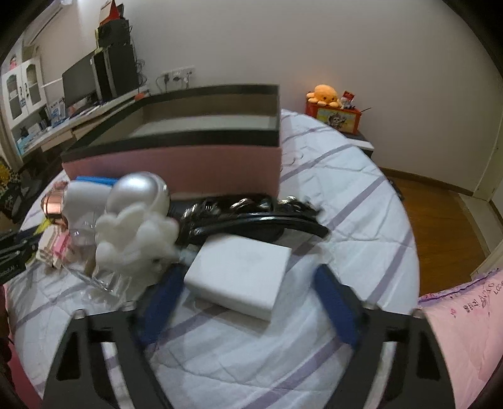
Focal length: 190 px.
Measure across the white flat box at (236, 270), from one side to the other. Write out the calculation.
Physical span ~ 3.9 cm
Opposite edges: (224, 307), (247, 238)
Span in the image = sqrt((247 - 224)**2 + (307 - 238)**2) = 73 px
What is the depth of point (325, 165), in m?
0.191
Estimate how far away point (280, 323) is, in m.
0.089
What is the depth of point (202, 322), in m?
0.091
